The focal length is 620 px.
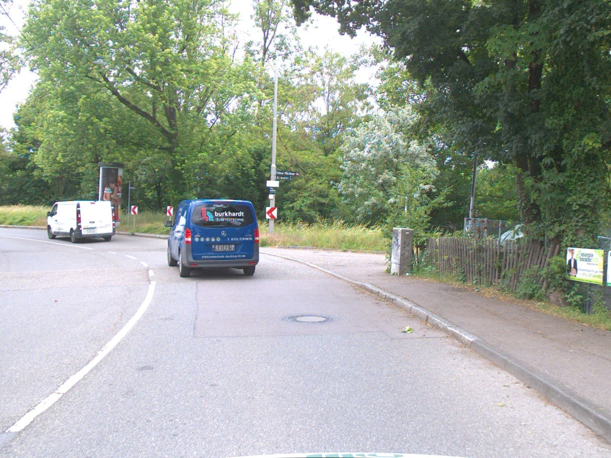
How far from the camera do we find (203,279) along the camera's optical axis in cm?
1457

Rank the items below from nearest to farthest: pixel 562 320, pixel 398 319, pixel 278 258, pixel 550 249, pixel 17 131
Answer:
pixel 562 320, pixel 398 319, pixel 550 249, pixel 278 258, pixel 17 131

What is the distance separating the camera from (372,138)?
30.0 meters

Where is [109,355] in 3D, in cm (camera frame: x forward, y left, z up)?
(670, 211, -130)

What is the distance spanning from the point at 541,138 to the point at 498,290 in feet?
8.82

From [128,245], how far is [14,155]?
136 ft

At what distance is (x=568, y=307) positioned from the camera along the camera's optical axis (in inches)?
363

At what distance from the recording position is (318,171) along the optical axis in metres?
42.3

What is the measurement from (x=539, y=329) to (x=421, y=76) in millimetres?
7080

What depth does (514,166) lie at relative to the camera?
10.7 meters

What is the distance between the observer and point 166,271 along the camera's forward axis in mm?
16545

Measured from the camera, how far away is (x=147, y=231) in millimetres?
35537

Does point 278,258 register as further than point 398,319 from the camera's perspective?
Yes

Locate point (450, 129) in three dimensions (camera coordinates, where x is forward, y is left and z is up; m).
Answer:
(13.96, -3.30, 2.17)

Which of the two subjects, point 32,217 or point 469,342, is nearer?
point 469,342

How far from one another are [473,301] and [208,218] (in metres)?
6.68

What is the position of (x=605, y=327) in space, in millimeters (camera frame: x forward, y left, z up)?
(7800, -3843, -1201)

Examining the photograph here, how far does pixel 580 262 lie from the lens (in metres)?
9.42

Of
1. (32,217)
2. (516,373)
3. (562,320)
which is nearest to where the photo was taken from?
(516,373)

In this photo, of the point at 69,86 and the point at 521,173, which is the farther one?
the point at 69,86

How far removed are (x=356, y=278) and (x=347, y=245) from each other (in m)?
11.8

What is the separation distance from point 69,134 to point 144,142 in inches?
174

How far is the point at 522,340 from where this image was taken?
6.87 m
